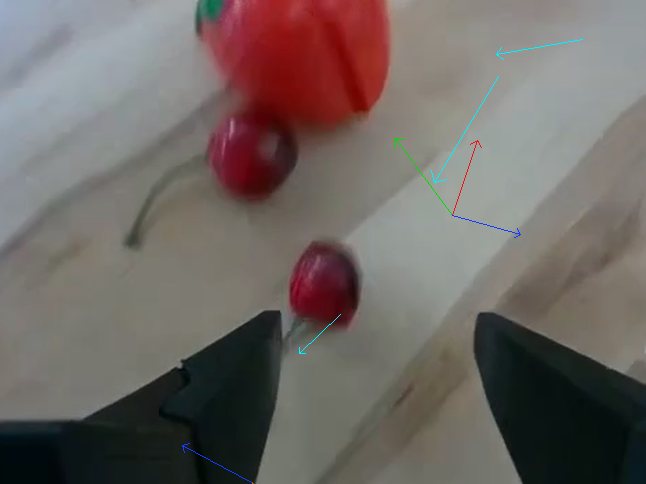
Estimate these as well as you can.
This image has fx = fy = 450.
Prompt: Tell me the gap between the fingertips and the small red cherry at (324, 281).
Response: 18 mm.

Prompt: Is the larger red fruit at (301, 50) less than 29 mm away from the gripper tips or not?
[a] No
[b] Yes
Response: a

